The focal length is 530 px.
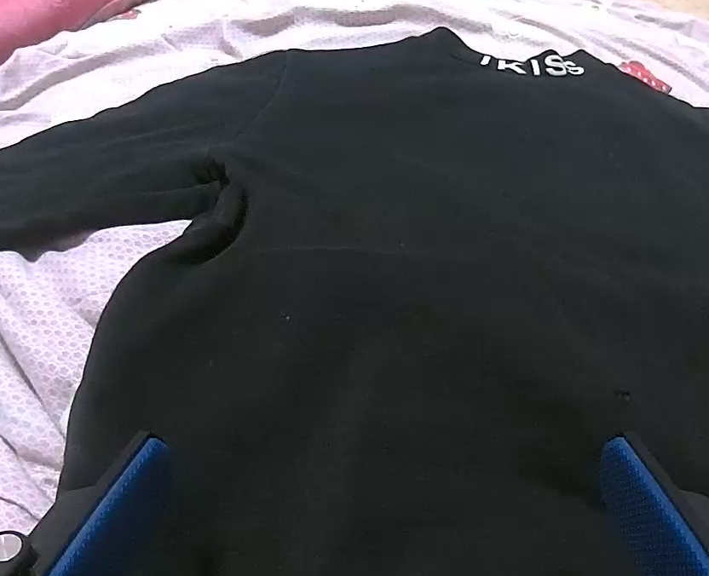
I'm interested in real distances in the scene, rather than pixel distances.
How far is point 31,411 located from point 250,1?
534 mm

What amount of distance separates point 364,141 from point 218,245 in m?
0.12

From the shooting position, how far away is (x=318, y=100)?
12.76 inches

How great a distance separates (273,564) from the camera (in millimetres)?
135

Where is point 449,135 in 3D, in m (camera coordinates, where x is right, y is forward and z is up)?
(0.056, 0.302, 0.092)

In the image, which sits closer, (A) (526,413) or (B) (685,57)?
(A) (526,413)

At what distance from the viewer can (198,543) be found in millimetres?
135

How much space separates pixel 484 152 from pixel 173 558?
0.26m

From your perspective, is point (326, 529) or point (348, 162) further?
point (348, 162)

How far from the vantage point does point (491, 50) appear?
1.380ft

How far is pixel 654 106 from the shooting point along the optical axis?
0.35m

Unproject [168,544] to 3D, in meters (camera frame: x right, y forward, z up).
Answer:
(-0.055, 0.133, -0.074)

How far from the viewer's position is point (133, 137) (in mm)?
304

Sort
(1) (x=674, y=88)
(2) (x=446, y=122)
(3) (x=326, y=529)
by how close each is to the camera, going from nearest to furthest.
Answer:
(3) (x=326, y=529), (2) (x=446, y=122), (1) (x=674, y=88)

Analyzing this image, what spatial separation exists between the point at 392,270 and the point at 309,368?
5.9 centimetres

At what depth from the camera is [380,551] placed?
0.467 ft

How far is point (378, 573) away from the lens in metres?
0.14

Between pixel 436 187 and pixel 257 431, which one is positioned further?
pixel 436 187

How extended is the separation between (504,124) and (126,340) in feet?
0.85

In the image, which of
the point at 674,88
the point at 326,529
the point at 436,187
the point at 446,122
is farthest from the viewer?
the point at 674,88

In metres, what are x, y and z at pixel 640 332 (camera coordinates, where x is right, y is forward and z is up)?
(0.123, 0.202, -0.019)

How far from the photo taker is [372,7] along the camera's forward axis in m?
0.44

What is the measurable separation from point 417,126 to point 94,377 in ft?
0.76
